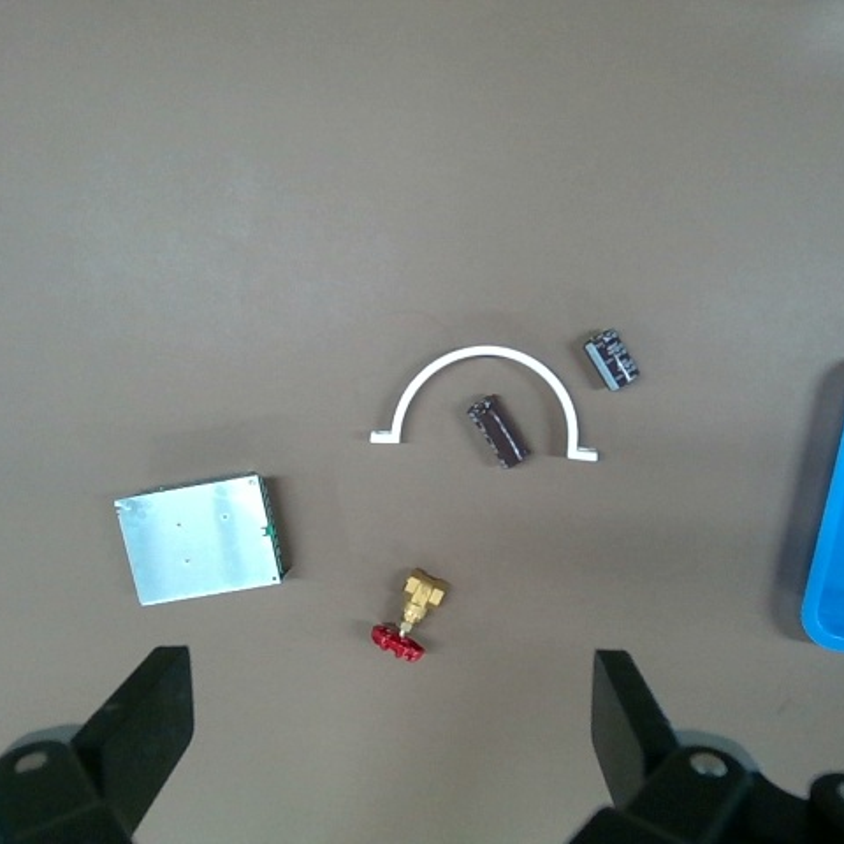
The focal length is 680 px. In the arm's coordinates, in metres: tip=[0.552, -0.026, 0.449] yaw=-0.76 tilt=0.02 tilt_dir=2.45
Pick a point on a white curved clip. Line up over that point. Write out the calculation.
White curved clip: pixel (575, 452)
Going straight down, the gripper lands at: (432, 453)
Gap right in the image ≈ 0.125 m
Gap up in the image ≈ 0.002 m
Image right, in the arm's axes = (cos(yaw), sin(yaw)) = (cos(-0.76), sin(-0.76)) = (0.725, -0.689)
Image up, in the arm's axes = (-sin(yaw), cos(yaw)) = (0.689, 0.725)
Move = gap right × image right + gap up × image up = 0.125 × (0.725, -0.689) + 0.002 × (0.689, 0.725) = (0.092, -0.085) m
Target = tip + move = (0.552, -0.026) + (0.092, -0.085) = (0.644, -0.111) m
Distance to move = √(0.092² + (-0.085)²) = 0.125 m
Lined up already (within 0.02 m)? 0.125 ≥ 0.02, so no
